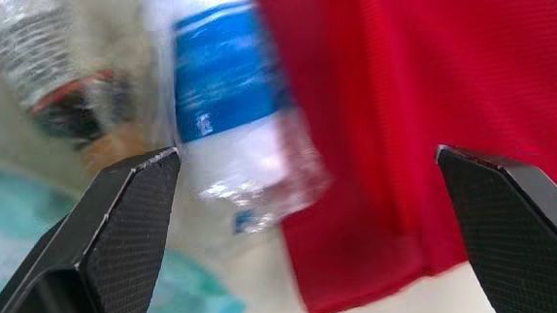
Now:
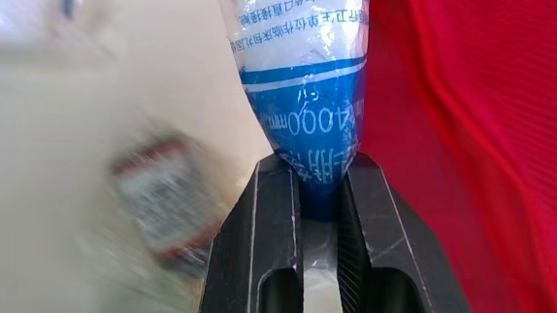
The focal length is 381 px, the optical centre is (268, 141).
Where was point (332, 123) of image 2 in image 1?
moved
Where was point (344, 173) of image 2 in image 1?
moved
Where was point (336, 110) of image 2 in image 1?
moved
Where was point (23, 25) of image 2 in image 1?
out of view
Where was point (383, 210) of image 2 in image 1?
on the gripper
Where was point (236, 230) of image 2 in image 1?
on the gripper
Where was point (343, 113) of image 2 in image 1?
moved
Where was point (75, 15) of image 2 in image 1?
out of view
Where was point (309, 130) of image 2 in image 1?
moved
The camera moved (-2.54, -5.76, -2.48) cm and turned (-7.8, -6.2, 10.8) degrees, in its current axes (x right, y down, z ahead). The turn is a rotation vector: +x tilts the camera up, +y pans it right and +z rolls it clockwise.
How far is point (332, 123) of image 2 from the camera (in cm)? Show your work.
In image 1: it moved, so can't triangulate
Estimated depth: about 6.9 cm
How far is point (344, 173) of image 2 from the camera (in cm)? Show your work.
In image 1: it moved, so can't triangulate
Estimated depth: about 7.4 cm
